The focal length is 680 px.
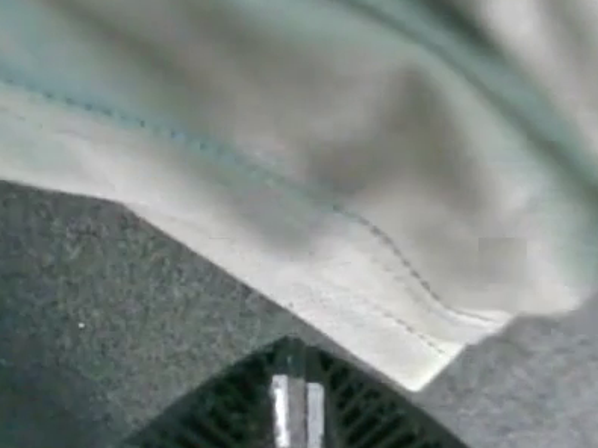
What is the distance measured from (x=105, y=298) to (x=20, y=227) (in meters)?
0.023

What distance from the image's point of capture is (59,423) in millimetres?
182

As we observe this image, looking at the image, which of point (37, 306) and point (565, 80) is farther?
point (37, 306)

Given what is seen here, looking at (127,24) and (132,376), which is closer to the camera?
(127,24)

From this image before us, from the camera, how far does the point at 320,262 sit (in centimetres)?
13.6

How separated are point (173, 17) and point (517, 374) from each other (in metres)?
0.105

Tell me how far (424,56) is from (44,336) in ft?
0.366

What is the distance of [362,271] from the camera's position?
0.136 meters

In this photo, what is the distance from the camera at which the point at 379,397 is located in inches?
4.38

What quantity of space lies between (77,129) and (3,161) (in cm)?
1.8

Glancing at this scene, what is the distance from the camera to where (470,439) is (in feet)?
0.541

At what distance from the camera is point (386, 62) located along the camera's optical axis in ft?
0.380

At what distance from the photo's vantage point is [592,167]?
0.122 metres

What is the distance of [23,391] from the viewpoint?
177mm

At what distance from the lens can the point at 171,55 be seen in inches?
4.89

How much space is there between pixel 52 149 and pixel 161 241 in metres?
0.029

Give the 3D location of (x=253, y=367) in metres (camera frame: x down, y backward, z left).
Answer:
(0.026, -0.122, 0.008)

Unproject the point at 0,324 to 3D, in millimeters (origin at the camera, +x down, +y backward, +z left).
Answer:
(24, -167, 70)

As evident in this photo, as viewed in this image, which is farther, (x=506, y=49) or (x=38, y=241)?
(x=38, y=241)

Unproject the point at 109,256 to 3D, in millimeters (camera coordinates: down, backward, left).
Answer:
(7, -152, 41)

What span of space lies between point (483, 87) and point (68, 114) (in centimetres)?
7.4
